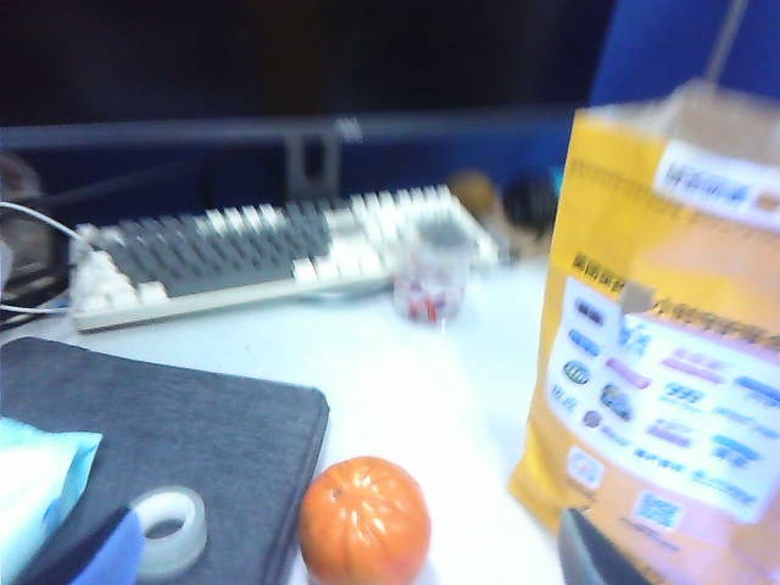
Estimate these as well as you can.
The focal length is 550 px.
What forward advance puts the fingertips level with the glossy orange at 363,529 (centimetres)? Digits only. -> 13
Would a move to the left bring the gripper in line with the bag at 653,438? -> No
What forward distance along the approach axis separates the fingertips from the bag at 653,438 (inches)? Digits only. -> 5
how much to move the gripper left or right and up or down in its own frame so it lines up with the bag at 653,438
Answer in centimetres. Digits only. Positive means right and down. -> (13, 11)
